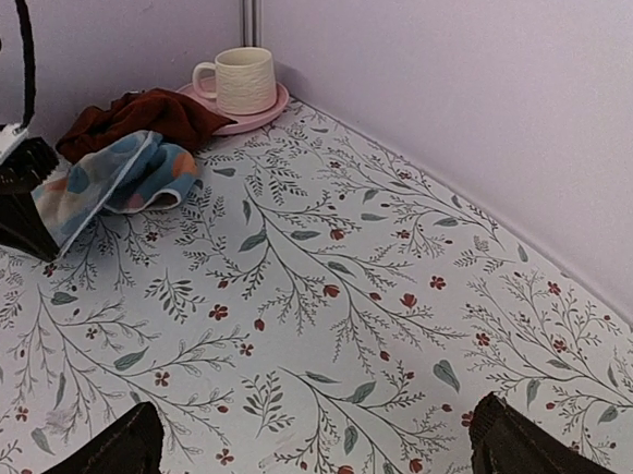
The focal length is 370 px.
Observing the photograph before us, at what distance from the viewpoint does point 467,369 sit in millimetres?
291

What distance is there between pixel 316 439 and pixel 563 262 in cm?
35.6

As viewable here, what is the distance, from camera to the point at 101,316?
0.30 m

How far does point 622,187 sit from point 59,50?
0.77 meters

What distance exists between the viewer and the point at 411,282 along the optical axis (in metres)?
0.36

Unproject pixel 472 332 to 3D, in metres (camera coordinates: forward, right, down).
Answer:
(0.317, 0.145, 0.089)

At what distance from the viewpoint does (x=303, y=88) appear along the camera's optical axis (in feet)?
2.04

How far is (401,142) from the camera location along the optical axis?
0.52 meters

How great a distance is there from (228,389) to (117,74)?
1.785 ft

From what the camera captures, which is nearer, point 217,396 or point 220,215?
point 217,396

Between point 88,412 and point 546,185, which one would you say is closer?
point 88,412

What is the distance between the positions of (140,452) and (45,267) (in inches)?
14.26

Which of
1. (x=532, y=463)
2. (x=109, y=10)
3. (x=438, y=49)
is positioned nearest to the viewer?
(x=532, y=463)

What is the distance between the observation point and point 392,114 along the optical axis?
1.656 feet

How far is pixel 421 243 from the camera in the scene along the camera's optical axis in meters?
0.39

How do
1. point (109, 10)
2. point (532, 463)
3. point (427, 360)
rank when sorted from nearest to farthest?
point (532, 463), point (427, 360), point (109, 10)

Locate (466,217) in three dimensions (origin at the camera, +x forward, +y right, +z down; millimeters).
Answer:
(427, 183, -24)

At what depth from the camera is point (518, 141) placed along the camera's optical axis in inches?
14.88

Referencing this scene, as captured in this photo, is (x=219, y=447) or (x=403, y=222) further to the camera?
(x=403, y=222)

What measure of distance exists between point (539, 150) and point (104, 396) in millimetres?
497

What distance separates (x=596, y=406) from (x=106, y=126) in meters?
0.67

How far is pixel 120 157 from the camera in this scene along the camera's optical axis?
38.7 centimetres

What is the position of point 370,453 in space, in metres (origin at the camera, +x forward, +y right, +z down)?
(0.241, 0.041, 0.160)
